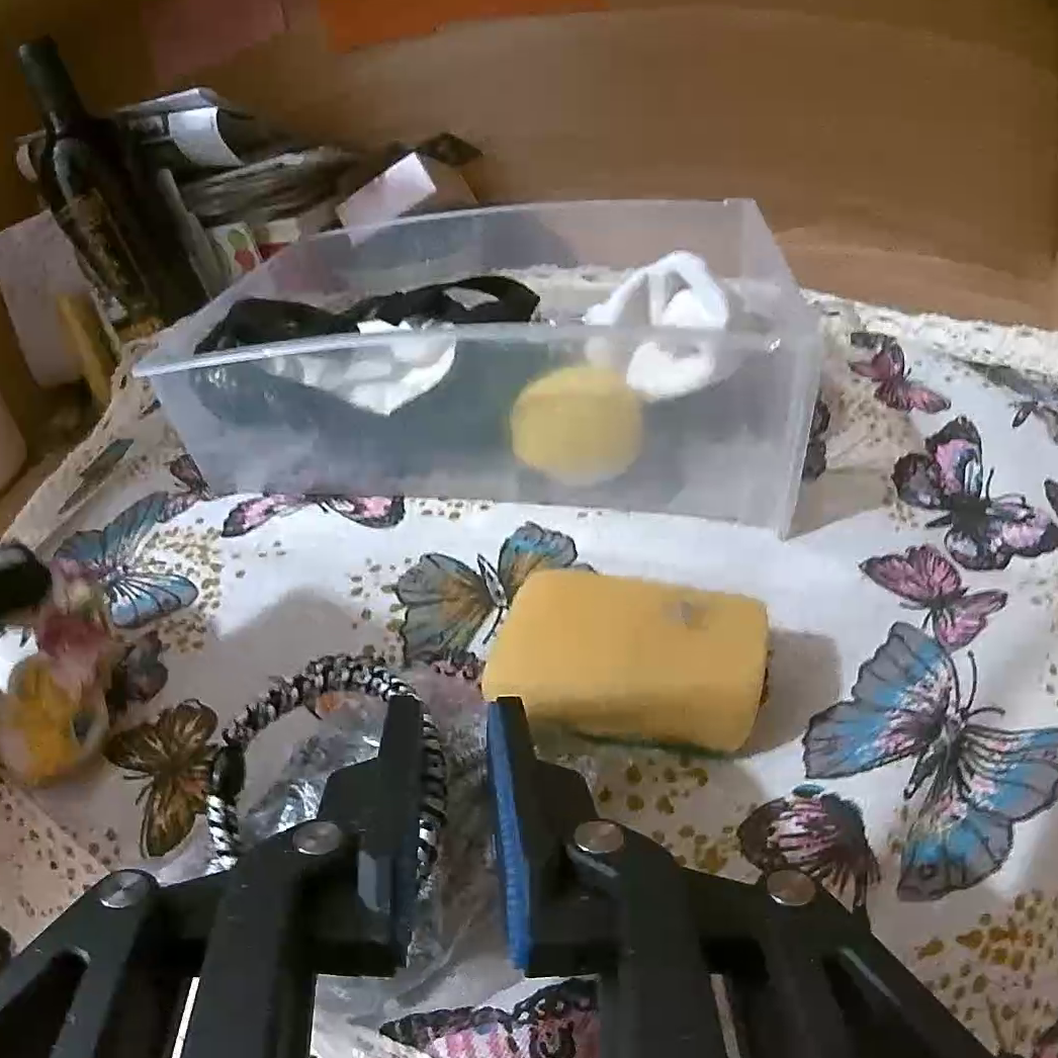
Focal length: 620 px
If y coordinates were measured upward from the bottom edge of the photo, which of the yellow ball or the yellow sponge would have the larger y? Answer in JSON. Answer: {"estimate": "the yellow ball"}
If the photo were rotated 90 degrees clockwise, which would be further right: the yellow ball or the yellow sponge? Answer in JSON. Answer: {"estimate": "the yellow ball"}
